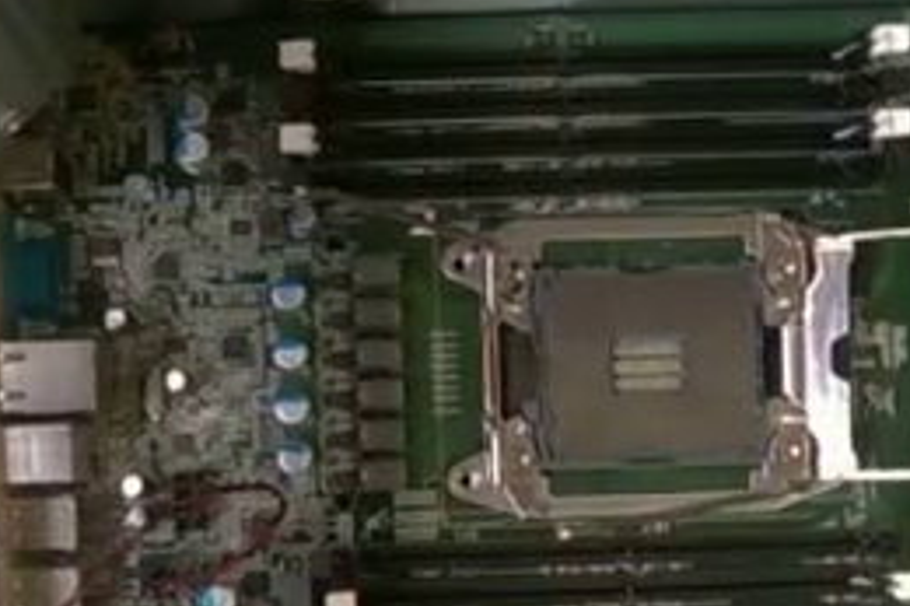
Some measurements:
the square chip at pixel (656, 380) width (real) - 6 cm.
